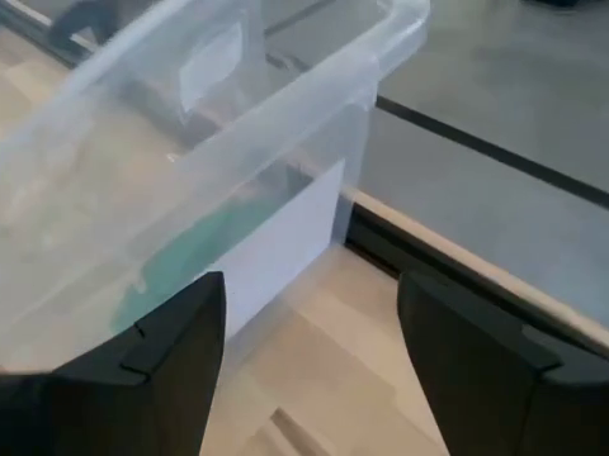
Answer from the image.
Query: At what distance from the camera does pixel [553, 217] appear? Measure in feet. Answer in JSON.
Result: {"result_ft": 4.0}
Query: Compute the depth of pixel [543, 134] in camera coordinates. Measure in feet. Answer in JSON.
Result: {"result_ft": 4.8}
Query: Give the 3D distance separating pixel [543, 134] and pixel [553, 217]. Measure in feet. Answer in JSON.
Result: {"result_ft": 1.3}
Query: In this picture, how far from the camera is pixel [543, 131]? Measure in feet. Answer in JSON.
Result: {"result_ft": 4.8}
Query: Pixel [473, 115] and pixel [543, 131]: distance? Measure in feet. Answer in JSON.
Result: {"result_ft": 0.8}
